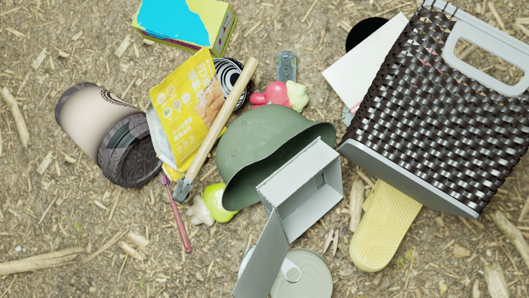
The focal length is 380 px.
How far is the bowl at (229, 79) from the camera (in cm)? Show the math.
Edges: (219, 57), (237, 110)
True span across the view ≈ 12.6 cm
Span in pixels = √((237 − 219)² + (110 − 57)²) = 56 px
Depth = focal length × true span / span in pixels = 380 × 12.6 / 56 = 85.5 cm
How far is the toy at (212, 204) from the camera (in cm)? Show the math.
Edges: (186, 213), (238, 211)
True span across the view ≈ 11.7 cm
Span in pixels = √((238 − 186)² + (213 − 211)²) = 52 px
Depth = focal length × true span / span in pixels = 380 × 11.7 / 52 = 85.5 cm
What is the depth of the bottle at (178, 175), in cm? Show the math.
Edges: (161, 167), (211, 157)
True span across the view ≈ 11.6 cm
Span in pixels = √((211 − 161)² + (167 − 157)²) = 51 px
Depth = focal length × true span / span in pixels = 380 × 11.6 / 51 = 86.4 cm
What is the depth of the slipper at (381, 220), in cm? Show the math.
Edges: (401, 192), (357, 267)
True span across the view ≈ 17.8 cm
Span in pixels = √((401 − 357)² + (267 − 192)²) = 87 px
Depth = focal length × true span / span in pixels = 380 × 17.8 / 87 = 77.7 cm
